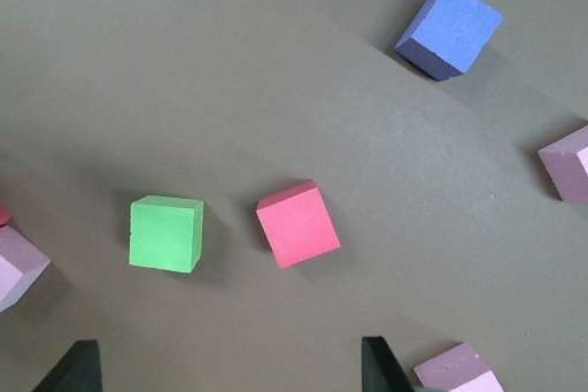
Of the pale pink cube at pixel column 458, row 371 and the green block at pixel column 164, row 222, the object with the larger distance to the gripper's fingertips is the pale pink cube.
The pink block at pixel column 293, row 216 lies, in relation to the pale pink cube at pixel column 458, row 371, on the left side of it in the image.
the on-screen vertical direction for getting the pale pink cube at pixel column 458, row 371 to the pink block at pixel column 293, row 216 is up
